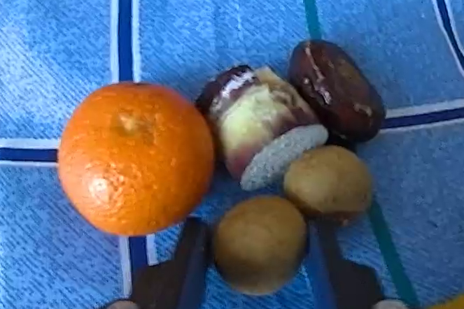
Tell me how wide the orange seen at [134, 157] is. I'd say 4.4 cm.
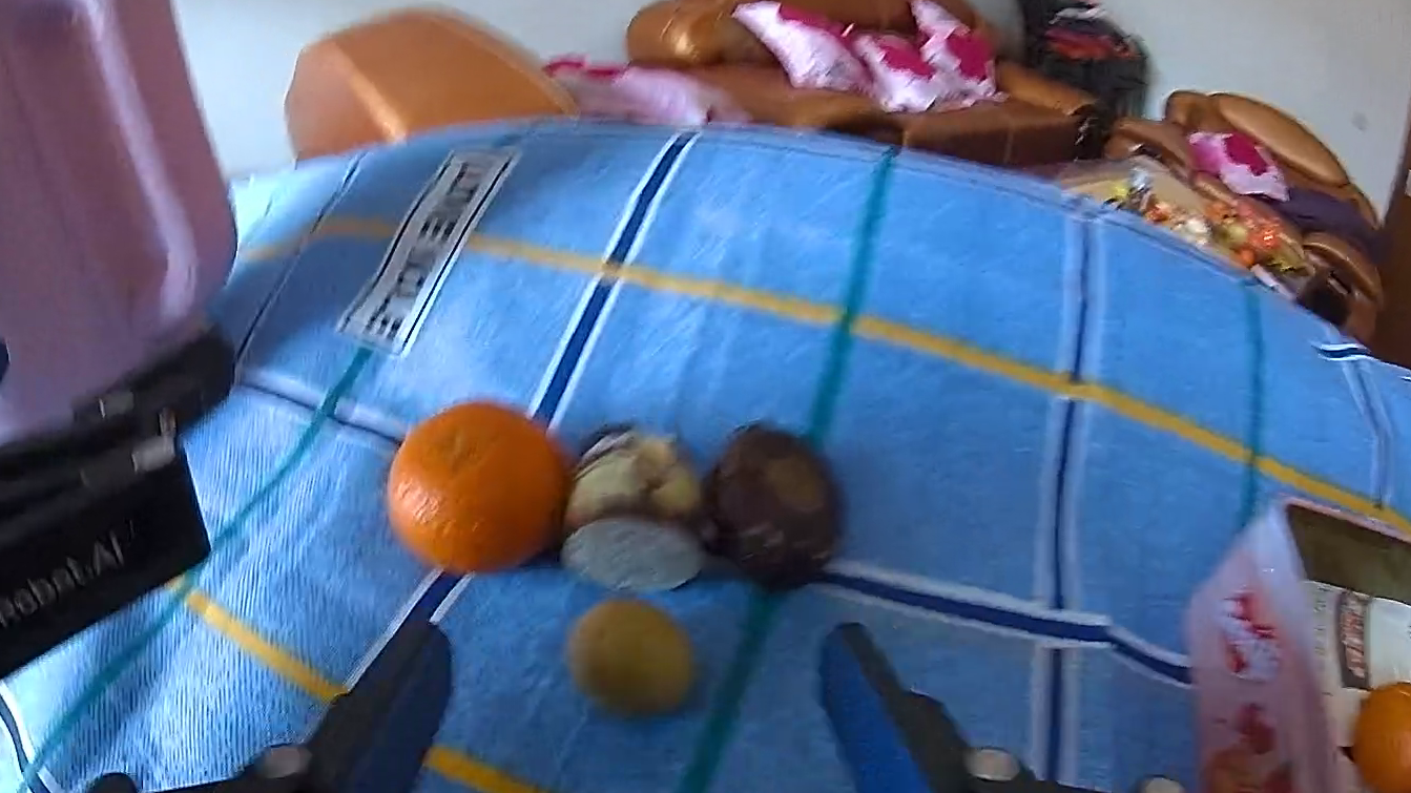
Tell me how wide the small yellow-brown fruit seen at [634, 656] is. I'd say 2.6 cm.
